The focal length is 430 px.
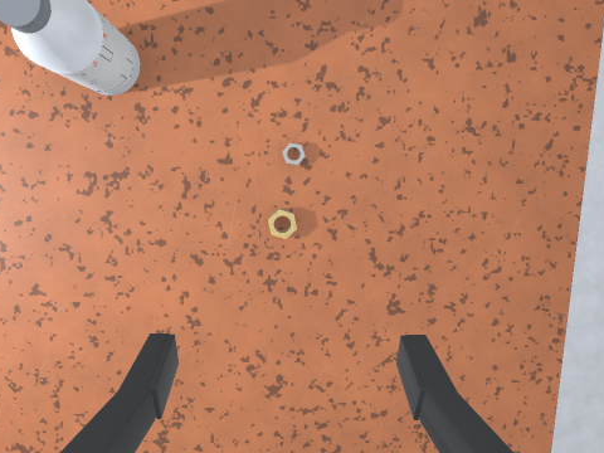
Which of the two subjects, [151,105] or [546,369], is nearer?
[151,105]

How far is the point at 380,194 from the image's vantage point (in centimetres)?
42.8

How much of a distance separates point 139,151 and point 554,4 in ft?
1.38

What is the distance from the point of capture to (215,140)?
0.41m

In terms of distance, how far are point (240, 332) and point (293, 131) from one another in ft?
0.69

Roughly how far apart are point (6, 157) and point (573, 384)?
1.35m

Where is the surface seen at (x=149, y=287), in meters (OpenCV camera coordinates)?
(-0.153, 0.061, 0.422)

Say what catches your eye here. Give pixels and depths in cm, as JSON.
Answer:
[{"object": "bottle", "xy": [72, 42], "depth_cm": 28.1}, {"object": "nut", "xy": [301, 154], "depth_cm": 40.7}]

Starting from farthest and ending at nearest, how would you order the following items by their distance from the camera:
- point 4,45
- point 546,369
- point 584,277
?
point 584,277
point 546,369
point 4,45

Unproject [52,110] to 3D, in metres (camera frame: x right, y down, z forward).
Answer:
(-0.236, -0.110, 0.394)

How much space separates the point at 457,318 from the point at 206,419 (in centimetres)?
28.1

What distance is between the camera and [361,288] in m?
0.44

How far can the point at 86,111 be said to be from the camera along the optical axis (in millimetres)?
396

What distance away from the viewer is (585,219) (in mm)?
1106

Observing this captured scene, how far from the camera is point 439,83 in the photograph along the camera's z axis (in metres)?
0.42

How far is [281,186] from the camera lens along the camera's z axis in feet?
1.38

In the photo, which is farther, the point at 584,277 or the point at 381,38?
the point at 584,277

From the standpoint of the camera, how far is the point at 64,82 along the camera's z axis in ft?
1.28
